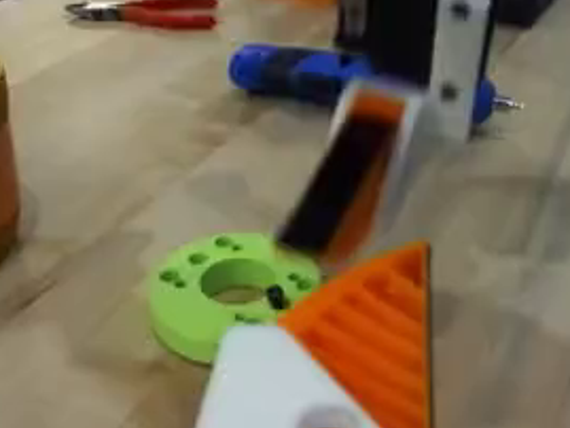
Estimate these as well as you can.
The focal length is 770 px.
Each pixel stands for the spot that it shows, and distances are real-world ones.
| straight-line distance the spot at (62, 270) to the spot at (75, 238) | 0.030 m |
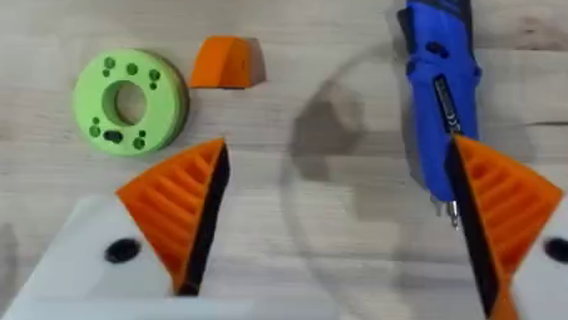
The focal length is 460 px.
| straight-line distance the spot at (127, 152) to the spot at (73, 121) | 0.067 m |
